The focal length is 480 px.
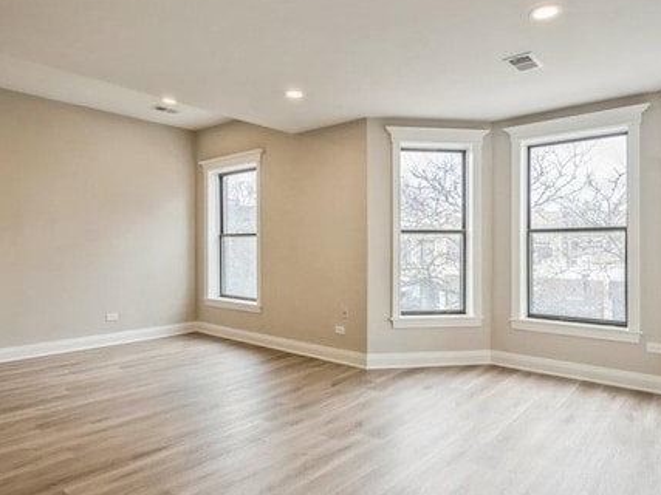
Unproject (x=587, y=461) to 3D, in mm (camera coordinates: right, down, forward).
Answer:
(1550, 1292, 2796)

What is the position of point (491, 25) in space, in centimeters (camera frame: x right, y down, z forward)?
(101, -139, 297)

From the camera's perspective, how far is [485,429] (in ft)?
10.8

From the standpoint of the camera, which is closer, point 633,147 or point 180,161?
point 633,147

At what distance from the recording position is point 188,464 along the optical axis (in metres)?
2.84

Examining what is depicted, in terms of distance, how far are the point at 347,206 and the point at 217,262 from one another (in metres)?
2.70

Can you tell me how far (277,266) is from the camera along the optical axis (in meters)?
6.08

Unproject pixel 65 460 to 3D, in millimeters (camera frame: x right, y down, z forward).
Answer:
(-1601, 1292, 2914)

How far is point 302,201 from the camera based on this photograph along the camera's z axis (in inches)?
229

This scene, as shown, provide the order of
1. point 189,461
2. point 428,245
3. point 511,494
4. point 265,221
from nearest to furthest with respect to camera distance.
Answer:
point 511,494 < point 189,461 < point 428,245 < point 265,221

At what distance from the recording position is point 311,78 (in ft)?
12.9

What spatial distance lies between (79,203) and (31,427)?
10.8 feet

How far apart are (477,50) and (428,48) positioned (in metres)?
0.35

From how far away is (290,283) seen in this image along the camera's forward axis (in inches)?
234

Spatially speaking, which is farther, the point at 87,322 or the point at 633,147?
the point at 87,322

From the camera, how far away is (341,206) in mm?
5387

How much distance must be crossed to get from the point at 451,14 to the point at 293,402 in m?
3.08

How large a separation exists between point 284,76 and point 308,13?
3.51 feet

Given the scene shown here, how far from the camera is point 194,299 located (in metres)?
7.23

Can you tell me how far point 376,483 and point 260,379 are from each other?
2.27 metres

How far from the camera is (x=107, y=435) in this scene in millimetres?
3297

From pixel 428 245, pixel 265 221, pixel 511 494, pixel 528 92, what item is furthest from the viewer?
pixel 265 221

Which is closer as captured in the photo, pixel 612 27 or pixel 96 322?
pixel 612 27
